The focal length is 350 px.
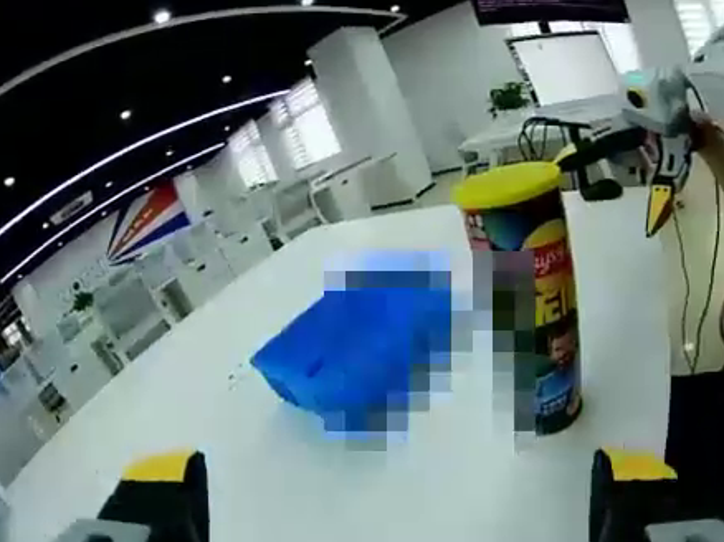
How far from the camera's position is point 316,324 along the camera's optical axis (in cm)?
48.4

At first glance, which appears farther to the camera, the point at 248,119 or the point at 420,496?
the point at 248,119

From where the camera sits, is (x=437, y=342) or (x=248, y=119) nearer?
(x=437, y=342)

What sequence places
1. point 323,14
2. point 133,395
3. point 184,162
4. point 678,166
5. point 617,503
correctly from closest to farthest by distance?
point 617,503 < point 678,166 < point 133,395 < point 323,14 < point 184,162

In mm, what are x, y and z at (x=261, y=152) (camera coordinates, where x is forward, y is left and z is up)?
(6446, 2007, 2333)

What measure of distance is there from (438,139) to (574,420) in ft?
16.904

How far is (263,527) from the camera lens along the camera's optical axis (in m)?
0.257

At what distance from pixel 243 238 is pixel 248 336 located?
2.056 meters

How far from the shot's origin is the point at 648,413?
0.198 m

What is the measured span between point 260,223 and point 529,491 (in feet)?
9.068

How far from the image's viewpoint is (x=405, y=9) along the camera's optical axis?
3.914 m

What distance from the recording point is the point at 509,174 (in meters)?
0.190

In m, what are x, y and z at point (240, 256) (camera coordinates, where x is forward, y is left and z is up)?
(2.557, 0.930, 0.114)

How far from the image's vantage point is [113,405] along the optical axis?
0.664m

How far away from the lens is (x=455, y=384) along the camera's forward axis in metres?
0.345

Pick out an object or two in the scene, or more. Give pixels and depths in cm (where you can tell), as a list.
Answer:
- blue box [361,344]
- chip container [533,301]: 19.3 cm

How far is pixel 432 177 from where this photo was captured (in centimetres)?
508.8

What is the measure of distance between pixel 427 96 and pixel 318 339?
16.439ft
